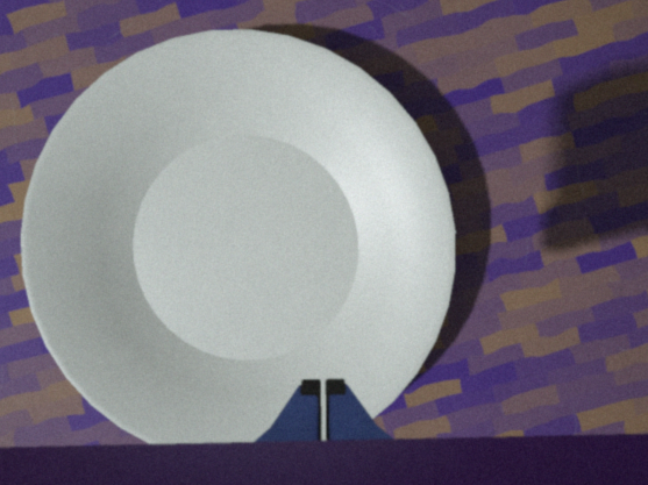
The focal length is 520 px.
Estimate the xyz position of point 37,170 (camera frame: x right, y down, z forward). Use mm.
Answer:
(-119, -30, 217)

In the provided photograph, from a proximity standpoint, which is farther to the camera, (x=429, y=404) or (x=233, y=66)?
(x=429, y=404)

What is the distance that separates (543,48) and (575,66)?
0.016m

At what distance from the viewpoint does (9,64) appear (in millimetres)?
238

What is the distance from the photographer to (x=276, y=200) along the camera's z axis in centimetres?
23.5

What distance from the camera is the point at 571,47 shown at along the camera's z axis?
23.0 centimetres

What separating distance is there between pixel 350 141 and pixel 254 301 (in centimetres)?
8.5

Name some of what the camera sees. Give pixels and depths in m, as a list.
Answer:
- plate [235, 237]: 0.237 m

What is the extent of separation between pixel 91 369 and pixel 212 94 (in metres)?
0.130

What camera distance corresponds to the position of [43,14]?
23.6cm

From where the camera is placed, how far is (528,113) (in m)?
0.233

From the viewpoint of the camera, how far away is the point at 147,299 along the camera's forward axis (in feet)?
0.787

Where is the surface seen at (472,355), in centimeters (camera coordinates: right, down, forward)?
(7.0, 5.3, 24.1)

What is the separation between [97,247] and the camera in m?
0.233

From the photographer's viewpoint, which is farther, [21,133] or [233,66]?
[21,133]

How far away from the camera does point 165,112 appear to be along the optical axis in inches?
8.88

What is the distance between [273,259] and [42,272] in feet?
0.324
